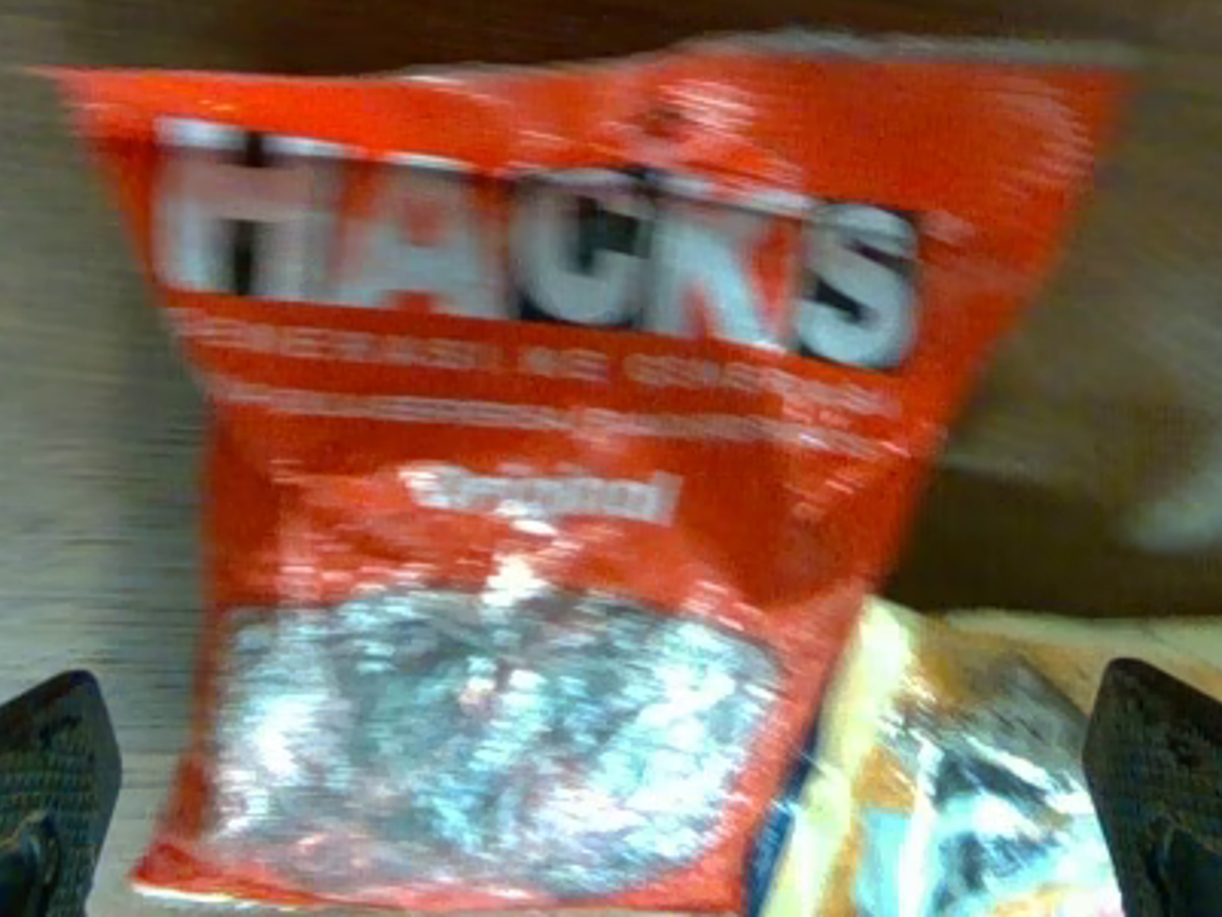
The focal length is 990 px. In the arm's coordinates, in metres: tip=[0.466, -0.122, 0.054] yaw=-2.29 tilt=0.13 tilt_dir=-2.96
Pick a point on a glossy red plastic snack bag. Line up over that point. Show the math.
Glossy red plastic snack bag: pixel (595, 303)
Where the gripper would land: (576, 516)
Offset right in the image ≈ 0.002 m
Offset up in the image ≈ 0.026 m
Image right, in the arm's axes = (cos(yaw), sin(yaw)) = (cos(-2.29), sin(-2.29)) = (-0.659, -0.752)
Image up, in the arm's axes = (-sin(yaw), cos(yaw)) = (0.752, -0.659)
Move = offset right · image right + offset up · image up = 0.002 · (-0.659, -0.752) + 0.026 · (0.752, -0.659) = (0.018, -0.019) m
New position = tip + move = (0.466, -0.122) + (0.018, -0.019) = (0.484, -0.141) m
Length of the move = √(0.018² + (-0.019)²) = 0.026 m
Lined up before moving (within 0.02 m)? 0.026 ≥ 0.02, so no
